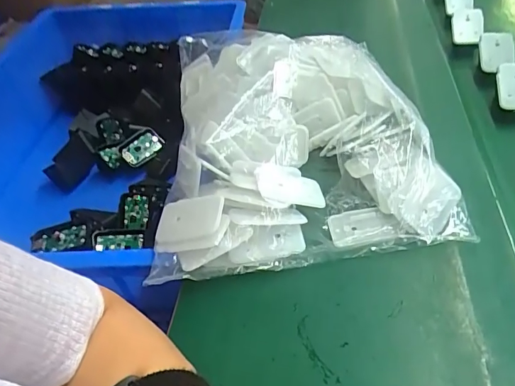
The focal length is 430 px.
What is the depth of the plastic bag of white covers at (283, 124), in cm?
47.0
